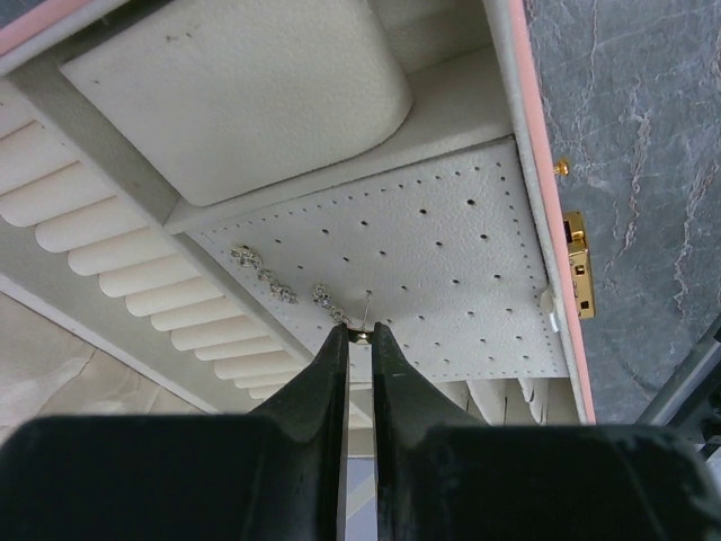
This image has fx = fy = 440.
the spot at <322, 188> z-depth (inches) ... 4.3
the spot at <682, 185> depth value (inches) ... 7.3
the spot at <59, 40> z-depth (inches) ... 3.2
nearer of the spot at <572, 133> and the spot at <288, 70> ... spot at <288, 70>
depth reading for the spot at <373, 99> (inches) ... 3.7
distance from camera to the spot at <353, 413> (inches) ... 2.9
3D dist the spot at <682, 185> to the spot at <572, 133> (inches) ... 2.2
